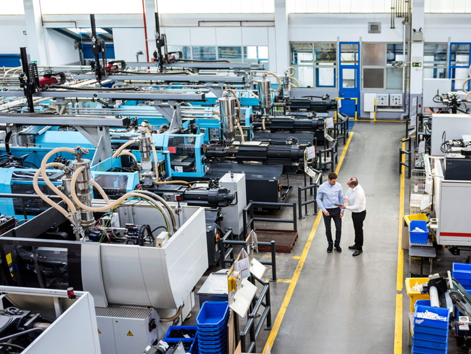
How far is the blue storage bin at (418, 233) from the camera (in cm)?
778.5
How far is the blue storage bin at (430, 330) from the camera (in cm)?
550.8
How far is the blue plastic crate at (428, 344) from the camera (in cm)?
556.2
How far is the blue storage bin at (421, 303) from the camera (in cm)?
607.4
